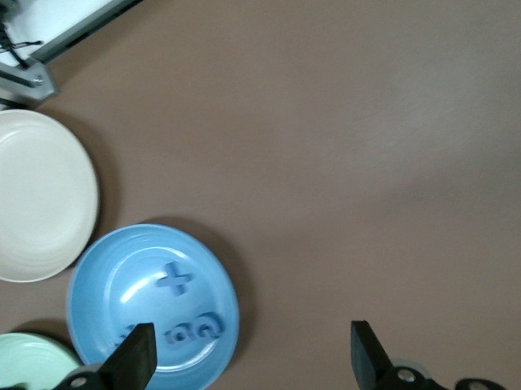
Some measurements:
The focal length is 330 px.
> Does the end effector need a leftward or rightward shift to align with the green plate at column 35, row 362?
left
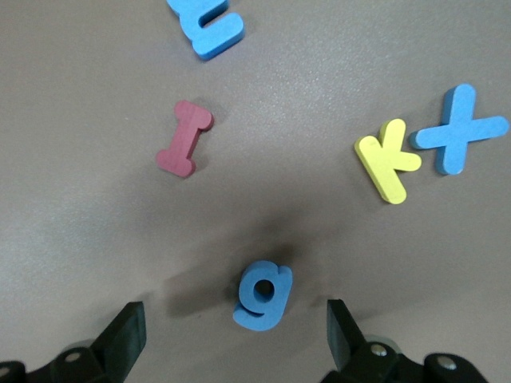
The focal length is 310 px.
> Does the end effector need a leftward or rightward shift to align with the blue plus at column 458, row 129?
right
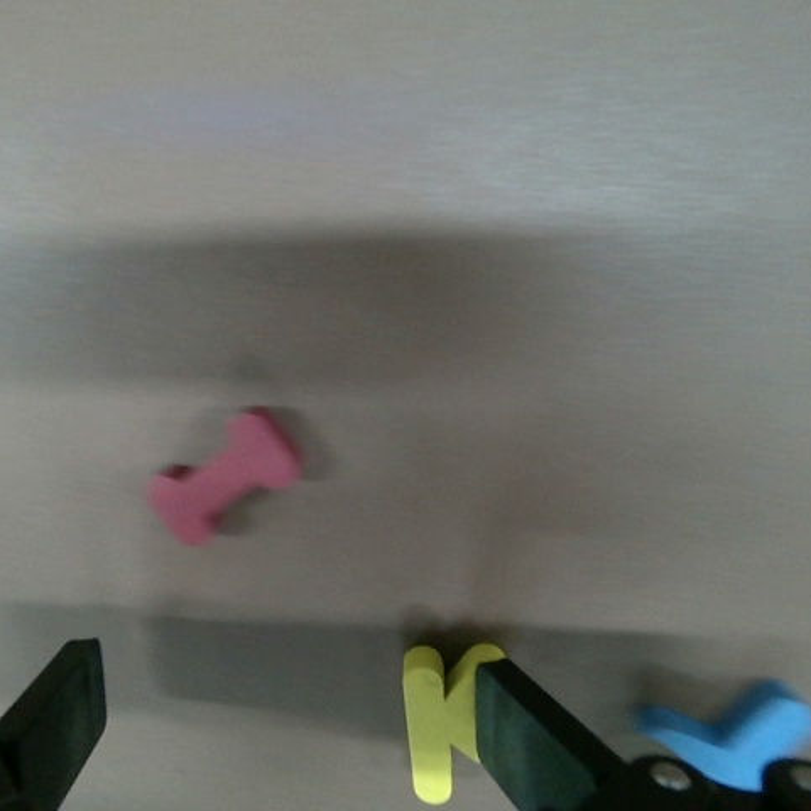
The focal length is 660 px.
> Does the end effector need a leftward or rightward shift to align with the blue plus at column 769, row 725?
right
